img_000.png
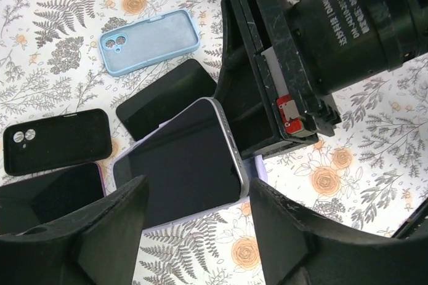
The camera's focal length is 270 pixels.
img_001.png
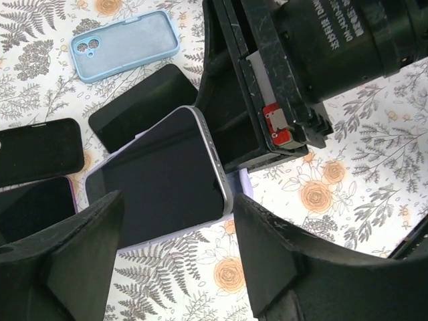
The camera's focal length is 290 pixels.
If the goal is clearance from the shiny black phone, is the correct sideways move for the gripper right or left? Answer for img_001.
right
